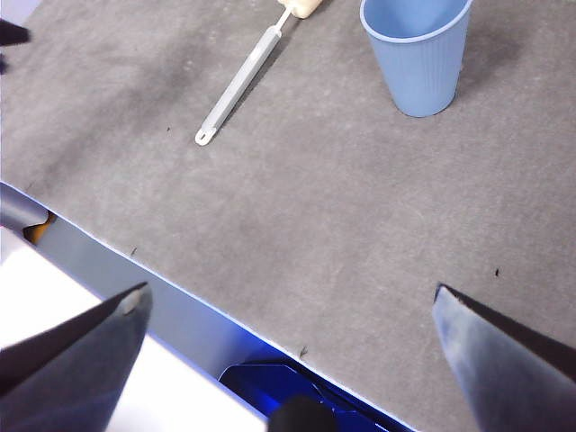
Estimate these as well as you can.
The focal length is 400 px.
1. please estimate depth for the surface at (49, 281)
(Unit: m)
Around 0.455 m.
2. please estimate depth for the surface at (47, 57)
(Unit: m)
Around 0.674 m.
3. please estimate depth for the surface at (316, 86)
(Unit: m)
Around 0.447 m.
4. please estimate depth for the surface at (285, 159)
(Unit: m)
Around 0.421 m.
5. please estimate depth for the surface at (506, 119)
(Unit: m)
Around 0.356 m.
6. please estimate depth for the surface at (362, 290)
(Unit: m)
Around 0.337 m.
